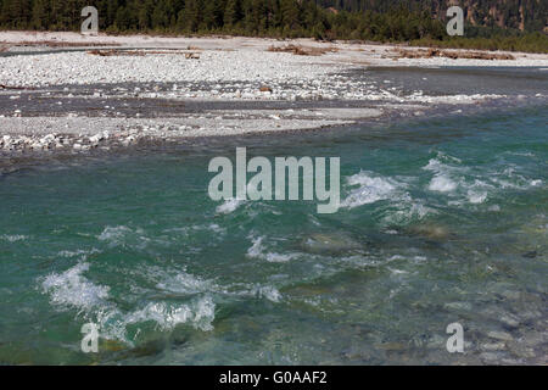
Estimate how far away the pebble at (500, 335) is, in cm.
720.7
